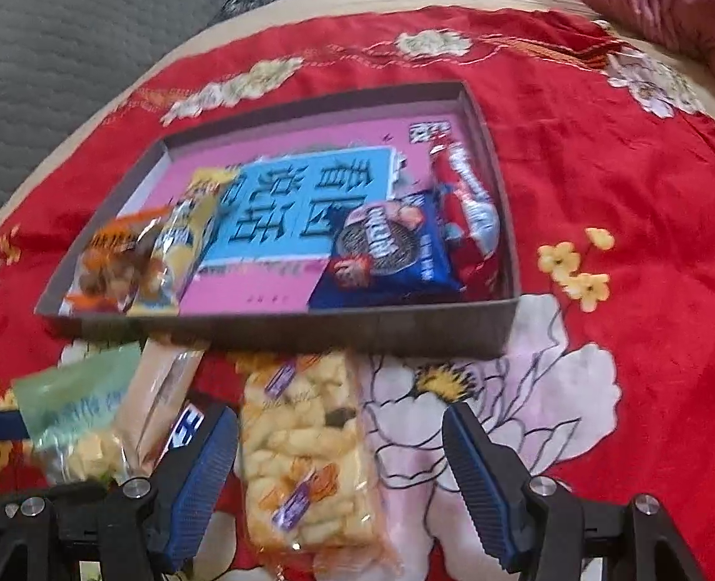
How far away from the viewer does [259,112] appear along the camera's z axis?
31.3 cm

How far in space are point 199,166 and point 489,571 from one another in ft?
1.190

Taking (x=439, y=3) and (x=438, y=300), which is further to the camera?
(x=439, y=3)

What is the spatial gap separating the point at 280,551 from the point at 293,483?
2.5 cm

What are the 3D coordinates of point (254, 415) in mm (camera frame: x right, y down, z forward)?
(-39, 47, 136)

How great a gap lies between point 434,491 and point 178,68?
0.762 m

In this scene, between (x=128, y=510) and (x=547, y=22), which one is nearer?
(x=128, y=510)

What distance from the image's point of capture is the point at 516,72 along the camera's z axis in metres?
0.312

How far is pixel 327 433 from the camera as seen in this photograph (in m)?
0.127

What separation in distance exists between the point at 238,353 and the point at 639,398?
18.2cm

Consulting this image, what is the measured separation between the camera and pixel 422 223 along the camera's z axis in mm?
176

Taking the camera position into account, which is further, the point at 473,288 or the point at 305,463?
the point at 473,288

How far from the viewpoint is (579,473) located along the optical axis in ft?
0.364

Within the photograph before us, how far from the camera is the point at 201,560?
118 millimetres

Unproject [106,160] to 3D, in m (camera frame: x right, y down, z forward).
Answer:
(-0.327, -0.176, 0.406)

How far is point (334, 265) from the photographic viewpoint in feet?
0.564

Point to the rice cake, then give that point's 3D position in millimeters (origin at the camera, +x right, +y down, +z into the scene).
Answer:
(309, 454), at (-16, 57, 123)

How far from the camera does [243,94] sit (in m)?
0.408
